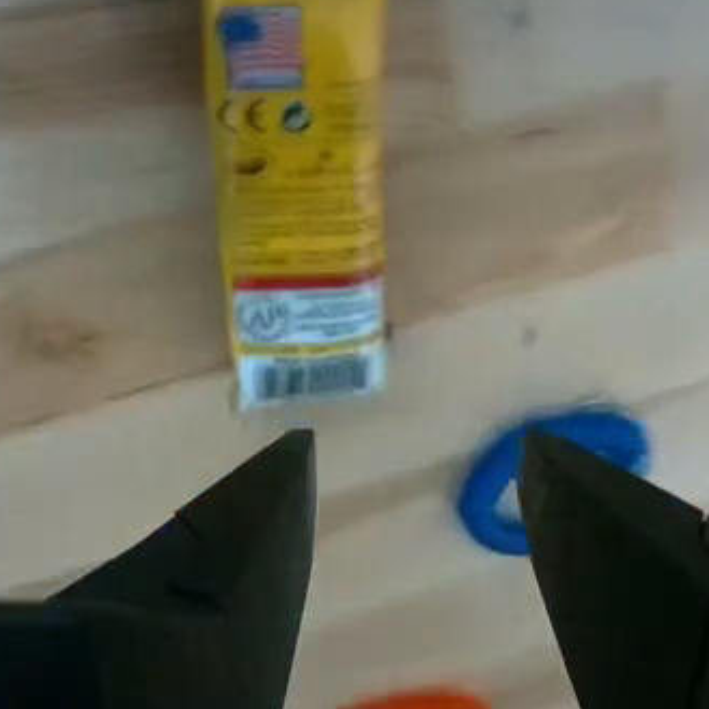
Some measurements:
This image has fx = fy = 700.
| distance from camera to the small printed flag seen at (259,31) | 12 cm |
